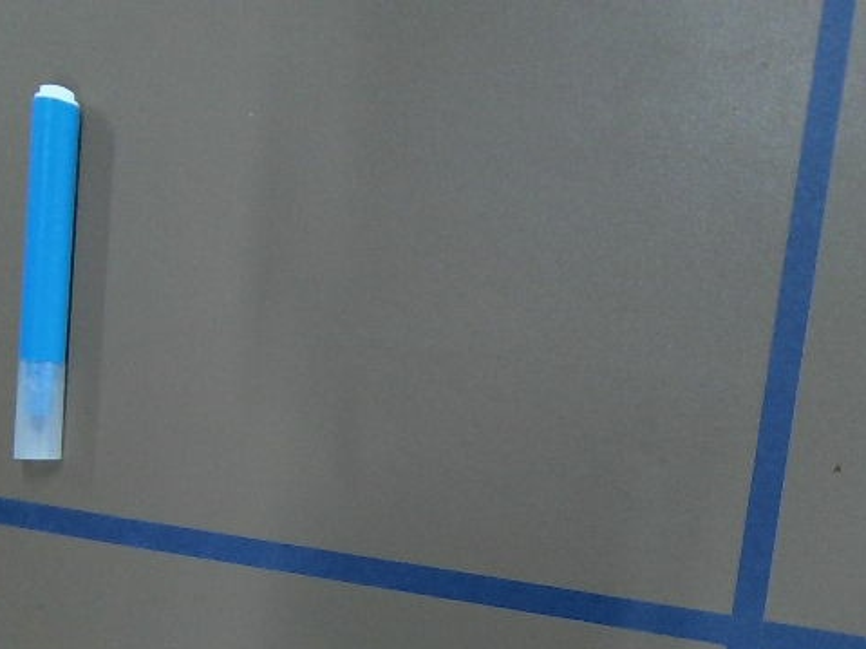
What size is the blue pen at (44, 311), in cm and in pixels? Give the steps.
True size ≈ 13.4 cm
Opposite edges: (37, 457), (57, 85)
Size in pixels = √((57 − 37)² + (457 − 85)²) = 373 px
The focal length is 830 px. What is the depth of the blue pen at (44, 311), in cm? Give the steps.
Depth = focal length × true size ÷ size in pixels = 830 × 13.4 ÷ 373 = 29.8 cm
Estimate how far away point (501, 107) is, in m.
0.284
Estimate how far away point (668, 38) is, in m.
0.276
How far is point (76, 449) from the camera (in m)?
0.306
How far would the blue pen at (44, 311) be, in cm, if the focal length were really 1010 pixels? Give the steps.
Depth = focal length × true size ÷ size in pixels = 1010 × 13.4 ÷ 373 = 36.3 cm
